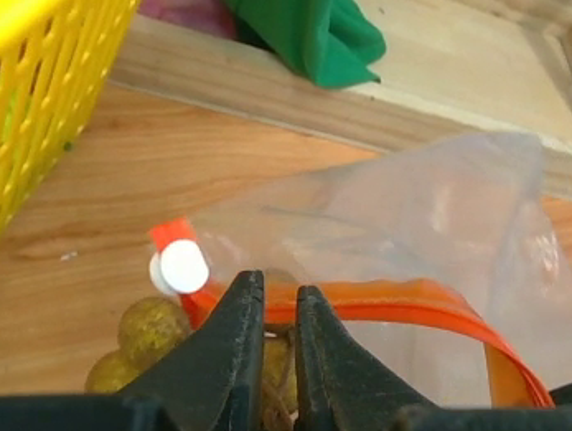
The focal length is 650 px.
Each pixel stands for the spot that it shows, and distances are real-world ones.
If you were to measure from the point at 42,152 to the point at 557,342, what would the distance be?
35.3 centimetres

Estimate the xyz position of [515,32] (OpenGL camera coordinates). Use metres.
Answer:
(0.238, 0.190, -0.666)

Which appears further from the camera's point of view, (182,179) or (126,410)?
(182,179)

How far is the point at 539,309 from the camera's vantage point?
1.479 ft

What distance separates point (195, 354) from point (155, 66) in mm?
350

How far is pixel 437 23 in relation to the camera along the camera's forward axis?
61.7 centimetres

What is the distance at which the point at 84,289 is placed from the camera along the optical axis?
352 mm

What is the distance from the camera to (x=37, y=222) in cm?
36.1

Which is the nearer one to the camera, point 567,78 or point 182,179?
point 182,179

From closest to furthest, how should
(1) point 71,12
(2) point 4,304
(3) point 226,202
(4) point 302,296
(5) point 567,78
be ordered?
(4) point 302,296
(1) point 71,12
(2) point 4,304
(3) point 226,202
(5) point 567,78

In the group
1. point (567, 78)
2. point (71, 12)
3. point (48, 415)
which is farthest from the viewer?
point (567, 78)

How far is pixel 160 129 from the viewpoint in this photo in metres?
0.43

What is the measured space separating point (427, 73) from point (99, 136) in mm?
301

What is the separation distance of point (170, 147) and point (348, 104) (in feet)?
0.42

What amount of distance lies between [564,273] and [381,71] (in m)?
0.22

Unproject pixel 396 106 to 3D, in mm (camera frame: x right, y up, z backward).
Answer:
(78, 77, -457)

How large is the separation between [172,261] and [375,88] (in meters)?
0.30

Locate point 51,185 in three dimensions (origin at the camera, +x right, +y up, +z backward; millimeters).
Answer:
(-137, 17, -376)

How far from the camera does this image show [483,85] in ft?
1.95

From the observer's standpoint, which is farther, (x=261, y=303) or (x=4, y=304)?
(x=4, y=304)

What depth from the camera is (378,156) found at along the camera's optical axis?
49.6 cm

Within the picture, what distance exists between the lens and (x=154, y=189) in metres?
0.40

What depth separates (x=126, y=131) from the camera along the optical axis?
1.369 feet
